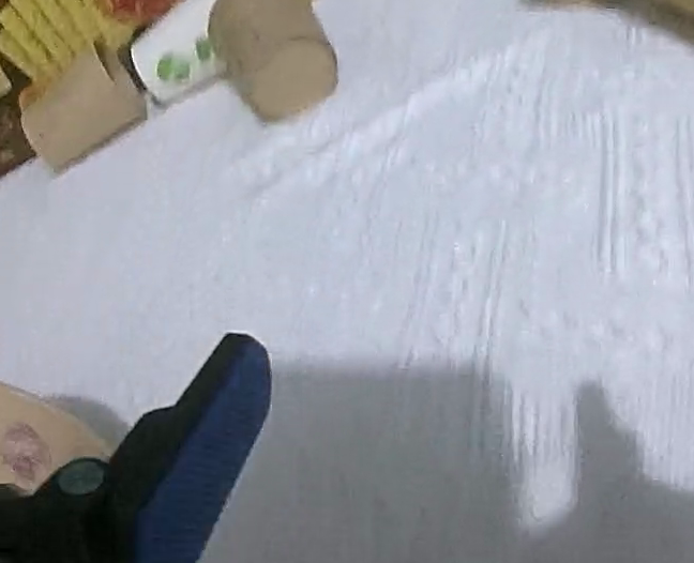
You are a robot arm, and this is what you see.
Q1. Of the spot at pixel [502, 147] and the spot at pixel [286, 143], which sits deeper in the scene?
A1. spot at pixel [286, 143]

Q2. Check whether the spot at pixel [20, 373] lies at a greater depth than the spot at pixel [586, 333].
A2. Yes

Q3. In terms of distance from the camera, does the spot at pixel [426, 21] exceed the spot at pixel [411, 324]?
A3. Yes

Q4. So how far is the spot at pixel [20, 373] from the spot at pixel [426, 21] in mm? Number only.
A4. 342

Q5. The spot at pixel [286, 143] to the spot at pixel [502, 147], how far in mm? Number only.
A5. 138

